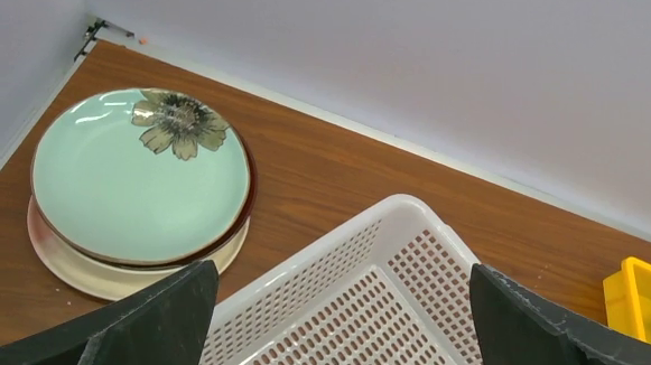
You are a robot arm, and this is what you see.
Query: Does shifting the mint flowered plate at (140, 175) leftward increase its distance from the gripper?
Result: yes
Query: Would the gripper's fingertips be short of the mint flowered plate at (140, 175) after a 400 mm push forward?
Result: no
